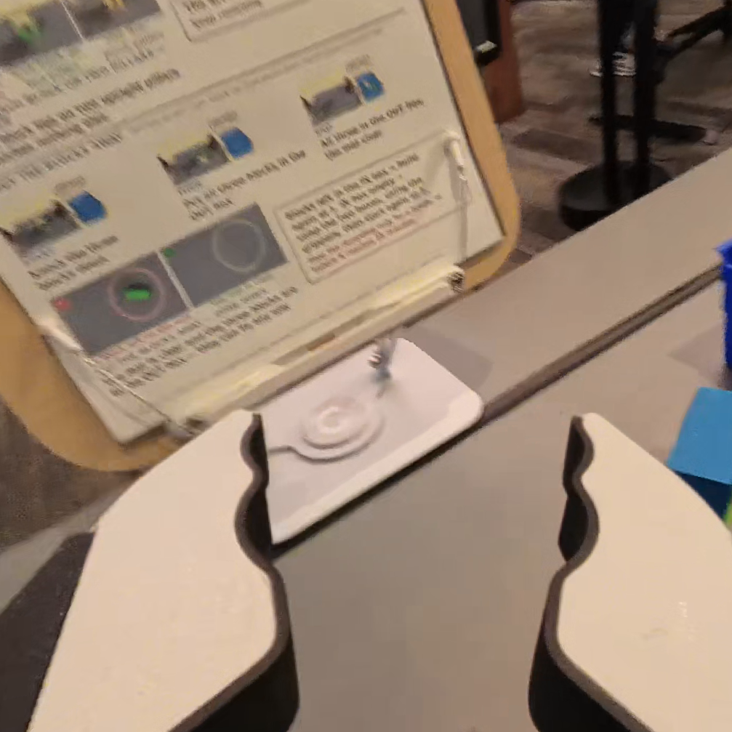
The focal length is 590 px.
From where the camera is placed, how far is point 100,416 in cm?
35.1

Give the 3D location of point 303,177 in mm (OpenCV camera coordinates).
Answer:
(-33, -107, 375)

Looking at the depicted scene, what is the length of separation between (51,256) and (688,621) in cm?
35.1

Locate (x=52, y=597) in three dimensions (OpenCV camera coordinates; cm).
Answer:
(-4.1, 3.2, 7.9)

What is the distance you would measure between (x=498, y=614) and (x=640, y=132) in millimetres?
922

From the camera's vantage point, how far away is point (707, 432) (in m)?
0.262

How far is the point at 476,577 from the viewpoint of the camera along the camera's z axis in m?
0.367

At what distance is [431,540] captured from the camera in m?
0.403

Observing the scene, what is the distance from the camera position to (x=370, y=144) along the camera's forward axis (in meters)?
0.386

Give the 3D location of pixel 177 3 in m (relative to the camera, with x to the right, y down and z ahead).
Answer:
(-0.094, -0.182, 0.350)

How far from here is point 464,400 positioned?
0.502 m

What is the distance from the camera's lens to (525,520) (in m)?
0.392

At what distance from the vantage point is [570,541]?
0.099 m

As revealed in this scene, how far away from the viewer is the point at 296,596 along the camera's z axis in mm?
401
